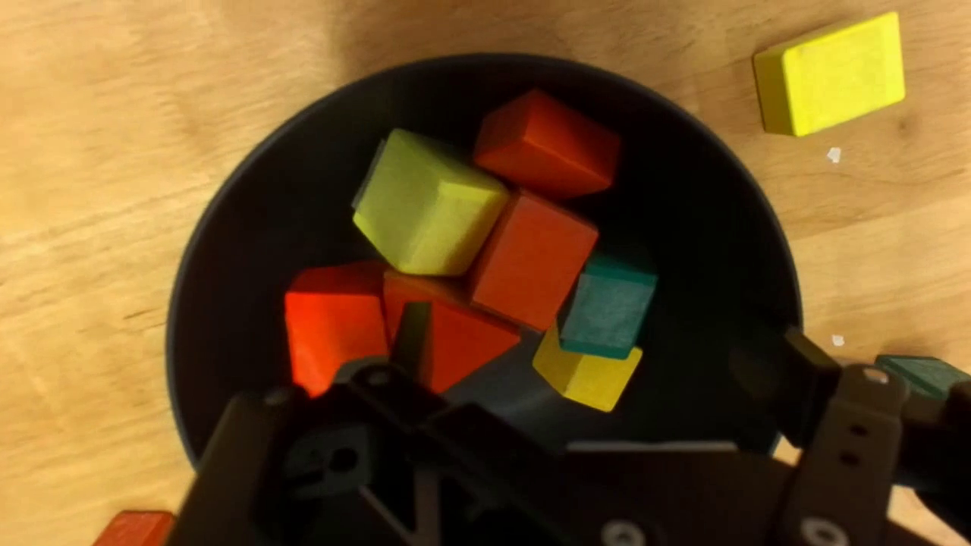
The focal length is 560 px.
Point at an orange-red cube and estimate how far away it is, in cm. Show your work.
Pixel: (535, 262)
Edges: (501, 315), (559, 206)
Size in the image = sqrt((559 - 501)^2 + (315 - 206)^2) = 123 px
Real size: about 3.7 cm
Depth = focal length * real size / size in the image = 560 * 3.7 / 123 = 16.8 cm
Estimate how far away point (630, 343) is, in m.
0.179
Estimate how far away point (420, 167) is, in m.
0.154
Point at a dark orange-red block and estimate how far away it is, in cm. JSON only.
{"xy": [547, 147], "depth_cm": 14.7}
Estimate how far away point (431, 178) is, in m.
0.152
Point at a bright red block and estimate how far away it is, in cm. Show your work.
Pixel: (337, 329)
Edges: (287, 335), (384, 323)
Size in the image = sqrt((384 - 287)^2 + (335 - 323)^2) = 98 px
Real size: about 2.7 cm
Depth = focal length * real size / size in the image = 560 * 2.7 / 98 = 15.4 cm
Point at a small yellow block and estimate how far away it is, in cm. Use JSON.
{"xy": [592, 381], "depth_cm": 19.7}
